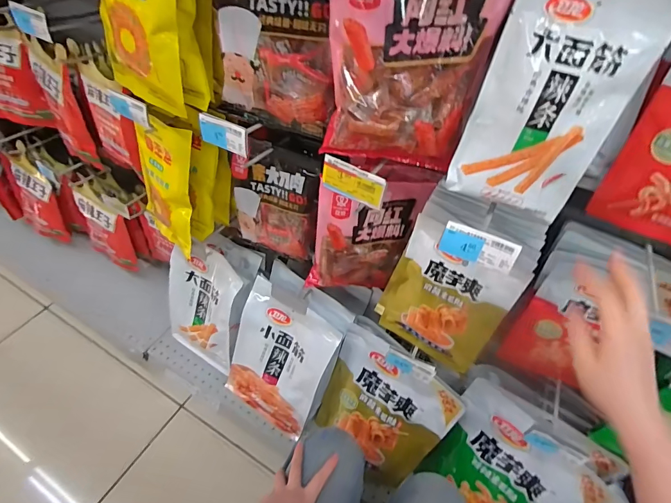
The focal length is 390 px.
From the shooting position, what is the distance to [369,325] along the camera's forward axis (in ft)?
2.584

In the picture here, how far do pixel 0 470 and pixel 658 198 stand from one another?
1902mm

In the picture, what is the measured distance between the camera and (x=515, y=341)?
2.237 feet

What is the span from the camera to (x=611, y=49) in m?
0.377

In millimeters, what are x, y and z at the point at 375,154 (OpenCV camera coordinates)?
(52, -127, 508)

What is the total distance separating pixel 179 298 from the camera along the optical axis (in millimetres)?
958

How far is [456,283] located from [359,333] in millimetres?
271

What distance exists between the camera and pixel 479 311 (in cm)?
58.2

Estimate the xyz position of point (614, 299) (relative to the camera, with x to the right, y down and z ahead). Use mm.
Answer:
(257, 45, 367)

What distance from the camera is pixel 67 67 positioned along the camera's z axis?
0.755m

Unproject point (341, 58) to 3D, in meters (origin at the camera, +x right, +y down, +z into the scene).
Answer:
(0.006, -0.216, 0.432)

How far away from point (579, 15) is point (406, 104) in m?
0.173

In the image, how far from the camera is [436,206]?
22.17 inches

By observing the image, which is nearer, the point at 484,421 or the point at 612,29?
the point at 612,29

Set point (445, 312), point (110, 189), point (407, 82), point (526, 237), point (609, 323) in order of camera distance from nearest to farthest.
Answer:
point (609, 323)
point (407, 82)
point (526, 237)
point (445, 312)
point (110, 189)

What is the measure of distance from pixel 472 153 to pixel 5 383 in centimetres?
164.9

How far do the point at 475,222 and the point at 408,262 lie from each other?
0.120m

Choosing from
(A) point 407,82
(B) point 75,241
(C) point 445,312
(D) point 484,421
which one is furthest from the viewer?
(B) point 75,241

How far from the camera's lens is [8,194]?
118.6 cm

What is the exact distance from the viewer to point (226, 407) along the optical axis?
3.276ft

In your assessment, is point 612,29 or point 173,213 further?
point 173,213

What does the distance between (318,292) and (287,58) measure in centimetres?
47.6

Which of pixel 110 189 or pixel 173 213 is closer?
pixel 173 213
